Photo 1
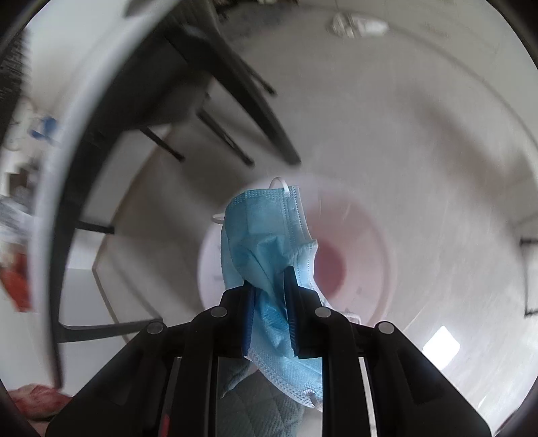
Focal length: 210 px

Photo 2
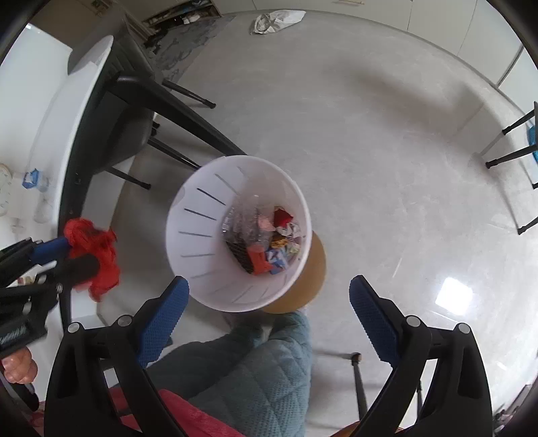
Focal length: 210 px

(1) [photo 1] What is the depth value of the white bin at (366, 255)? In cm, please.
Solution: About 31.8 cm.
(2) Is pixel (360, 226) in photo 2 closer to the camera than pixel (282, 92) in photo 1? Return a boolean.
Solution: True
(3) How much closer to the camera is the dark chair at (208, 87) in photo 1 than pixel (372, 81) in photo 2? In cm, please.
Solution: 25.0 cm.
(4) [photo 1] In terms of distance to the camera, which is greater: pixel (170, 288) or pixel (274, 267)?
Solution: Pixel (170, 288).
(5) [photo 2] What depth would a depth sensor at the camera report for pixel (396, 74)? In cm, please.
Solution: About 74.1 cm.
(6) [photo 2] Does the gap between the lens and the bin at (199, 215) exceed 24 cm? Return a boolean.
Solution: True
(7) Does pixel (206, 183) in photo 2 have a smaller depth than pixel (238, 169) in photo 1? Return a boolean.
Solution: True
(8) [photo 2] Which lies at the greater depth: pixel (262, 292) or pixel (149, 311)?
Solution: Pixel (262, 292).
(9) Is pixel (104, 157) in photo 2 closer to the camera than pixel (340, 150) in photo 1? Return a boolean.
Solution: True
